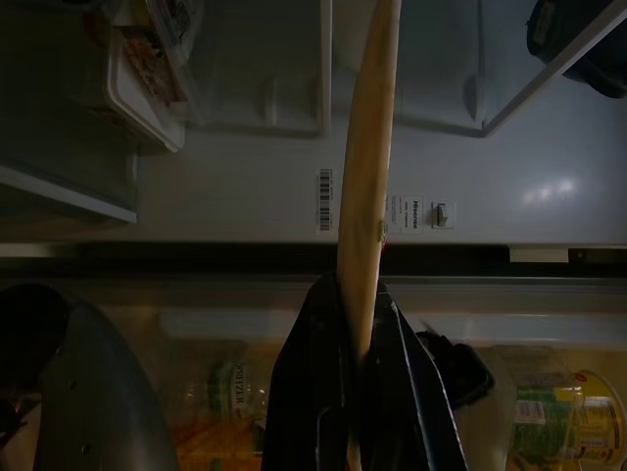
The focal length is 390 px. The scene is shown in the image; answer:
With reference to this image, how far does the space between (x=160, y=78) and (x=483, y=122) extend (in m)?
0.351

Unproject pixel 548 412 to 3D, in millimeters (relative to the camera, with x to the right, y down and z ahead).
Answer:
(226, 169, 380)

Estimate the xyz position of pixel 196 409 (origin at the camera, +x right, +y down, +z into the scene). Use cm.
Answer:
(-12.5, 17.8, 40.7)

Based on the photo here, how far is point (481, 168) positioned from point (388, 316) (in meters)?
0.428

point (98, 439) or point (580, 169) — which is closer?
point (98, 439)

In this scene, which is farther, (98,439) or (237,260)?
(237,260)

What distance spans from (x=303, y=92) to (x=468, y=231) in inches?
9.83

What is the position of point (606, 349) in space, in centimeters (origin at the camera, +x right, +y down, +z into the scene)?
(34.0, 12.9, 45.4)

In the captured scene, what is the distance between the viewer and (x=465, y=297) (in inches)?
17.69

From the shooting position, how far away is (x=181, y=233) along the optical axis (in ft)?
1.473

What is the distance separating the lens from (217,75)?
1.483ft

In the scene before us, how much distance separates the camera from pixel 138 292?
44.1cm

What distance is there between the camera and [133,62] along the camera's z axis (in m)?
0.326

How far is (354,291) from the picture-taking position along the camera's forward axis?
7.2 centimetres

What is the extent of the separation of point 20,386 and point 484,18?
23.51 inches

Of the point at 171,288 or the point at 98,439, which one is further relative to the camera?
the point at 171,288

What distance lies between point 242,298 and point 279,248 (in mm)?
71

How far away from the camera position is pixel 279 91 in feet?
1.488

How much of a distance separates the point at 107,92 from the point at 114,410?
0.240 metres

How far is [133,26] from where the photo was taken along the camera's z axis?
296 mm

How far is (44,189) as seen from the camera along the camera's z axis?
291 millimetres
